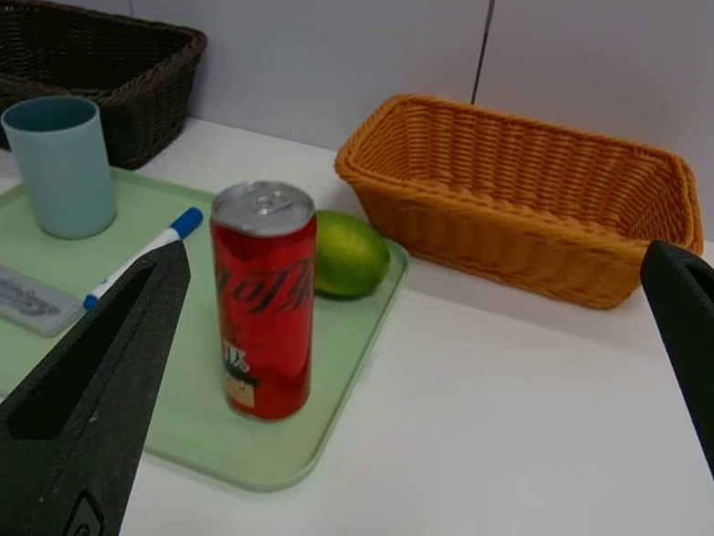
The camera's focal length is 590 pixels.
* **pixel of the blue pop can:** not in the image
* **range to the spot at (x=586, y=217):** 589 mm
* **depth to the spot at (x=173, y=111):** 645 mm
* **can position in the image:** (x=261, y=299)
